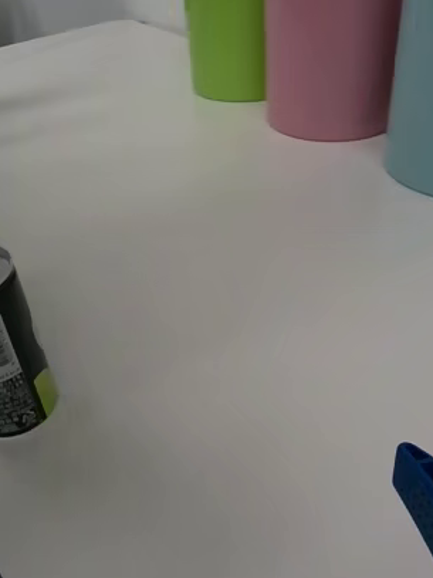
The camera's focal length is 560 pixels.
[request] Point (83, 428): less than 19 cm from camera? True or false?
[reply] false
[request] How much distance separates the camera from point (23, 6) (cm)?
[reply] 160.2
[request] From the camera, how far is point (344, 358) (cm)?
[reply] 35.6
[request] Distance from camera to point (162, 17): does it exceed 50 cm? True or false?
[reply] true
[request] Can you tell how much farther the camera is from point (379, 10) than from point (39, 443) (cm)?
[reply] 22.8
